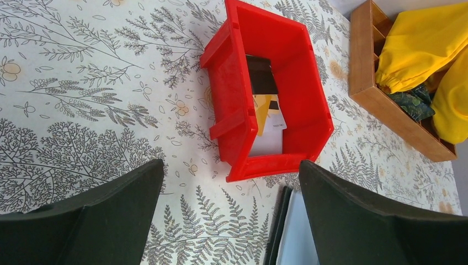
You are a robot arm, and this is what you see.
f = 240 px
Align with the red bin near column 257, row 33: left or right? right
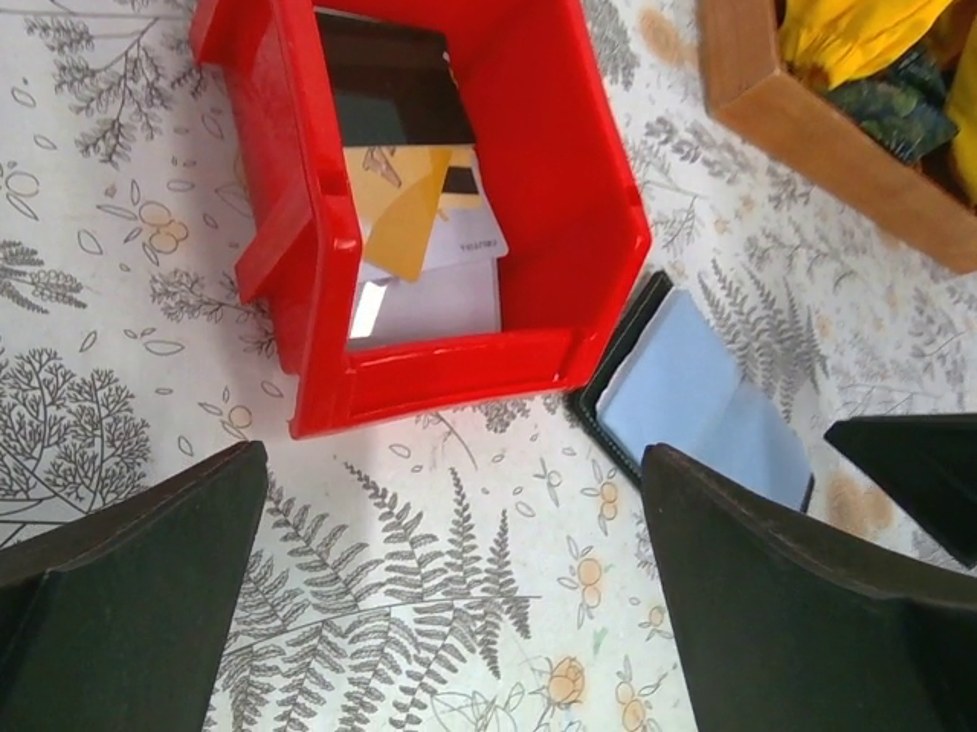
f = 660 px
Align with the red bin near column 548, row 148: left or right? right
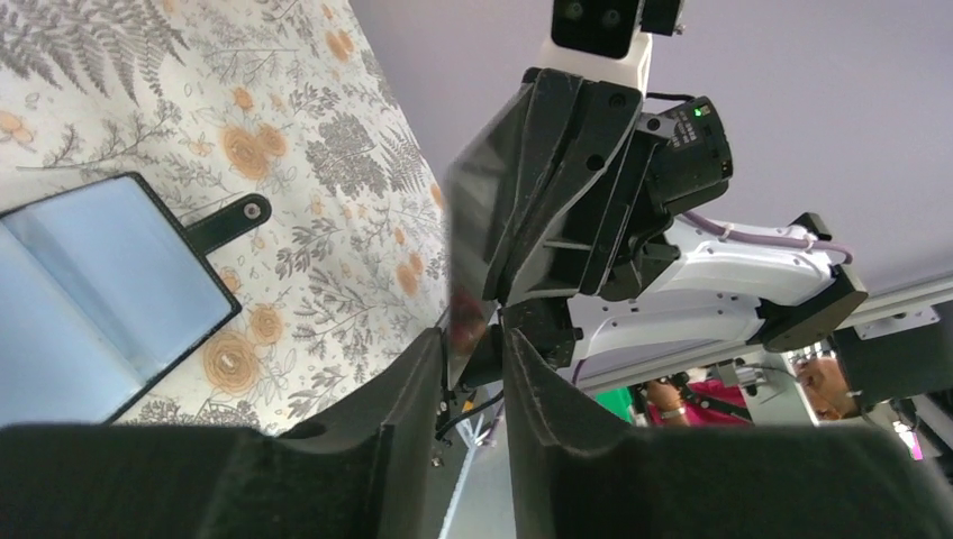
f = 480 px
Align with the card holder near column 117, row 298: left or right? left
